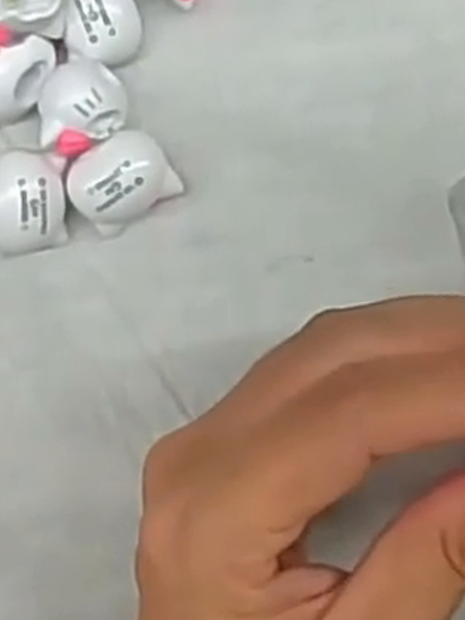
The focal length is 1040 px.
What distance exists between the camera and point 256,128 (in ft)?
0.876

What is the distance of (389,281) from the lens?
0.262 meters

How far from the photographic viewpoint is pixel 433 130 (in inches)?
10.48

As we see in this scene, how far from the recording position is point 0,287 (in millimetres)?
264

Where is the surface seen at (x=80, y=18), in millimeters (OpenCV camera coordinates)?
(-37, -72, 251)

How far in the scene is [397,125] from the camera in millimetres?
266

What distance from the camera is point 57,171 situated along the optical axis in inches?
10.03

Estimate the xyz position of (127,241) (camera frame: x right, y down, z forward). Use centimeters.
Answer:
(-2.7, -1.8, 26.6)

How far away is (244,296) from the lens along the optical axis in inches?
10.44

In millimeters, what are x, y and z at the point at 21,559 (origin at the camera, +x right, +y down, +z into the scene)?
(-53, 62, 260)

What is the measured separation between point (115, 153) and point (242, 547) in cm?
11.1

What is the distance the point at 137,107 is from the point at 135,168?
2.7cm

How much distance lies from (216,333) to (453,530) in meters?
0.097

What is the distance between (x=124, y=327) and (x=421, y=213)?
8.0 centimetres

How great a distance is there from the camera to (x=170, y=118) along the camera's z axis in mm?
268

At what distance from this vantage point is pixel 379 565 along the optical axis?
0.614 ft

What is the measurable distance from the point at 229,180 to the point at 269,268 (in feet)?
0.081

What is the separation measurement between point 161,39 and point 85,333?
0.260 feet
